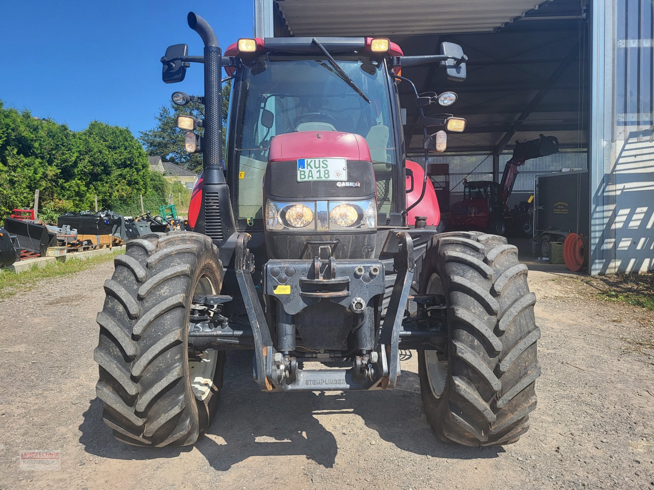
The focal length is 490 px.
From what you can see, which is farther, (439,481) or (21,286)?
(21,286)

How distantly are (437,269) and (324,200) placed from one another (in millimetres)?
819

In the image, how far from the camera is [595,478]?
258 cm

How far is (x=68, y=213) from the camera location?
49.0 ft

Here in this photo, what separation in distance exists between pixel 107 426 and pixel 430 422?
2069 mm

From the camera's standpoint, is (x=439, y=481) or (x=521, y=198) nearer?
(x=439, y=481)

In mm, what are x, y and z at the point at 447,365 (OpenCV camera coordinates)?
(720, 720, 2900)

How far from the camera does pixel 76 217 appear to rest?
13703 mm

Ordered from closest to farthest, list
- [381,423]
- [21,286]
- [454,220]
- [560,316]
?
[381,423]
[560,316]
[21,286]
[454,220]

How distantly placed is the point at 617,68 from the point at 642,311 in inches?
195

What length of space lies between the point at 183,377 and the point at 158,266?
0.60 meters

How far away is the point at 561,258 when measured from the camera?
445 inches

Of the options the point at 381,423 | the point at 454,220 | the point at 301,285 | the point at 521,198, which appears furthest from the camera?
the point at 521,198

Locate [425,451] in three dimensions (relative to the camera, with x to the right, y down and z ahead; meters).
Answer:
(0.58, 1.21, 2.86)

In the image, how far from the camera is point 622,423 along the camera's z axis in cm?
324

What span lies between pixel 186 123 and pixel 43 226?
8816mm

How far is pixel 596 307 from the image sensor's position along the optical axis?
6.93 meters

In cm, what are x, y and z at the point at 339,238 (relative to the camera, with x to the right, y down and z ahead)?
(7, -4, 287)

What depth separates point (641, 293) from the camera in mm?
7406

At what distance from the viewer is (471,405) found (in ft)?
8.23

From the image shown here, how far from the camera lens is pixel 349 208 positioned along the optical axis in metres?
2.87

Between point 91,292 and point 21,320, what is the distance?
2028 mm

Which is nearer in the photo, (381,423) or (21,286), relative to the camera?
(381,423)
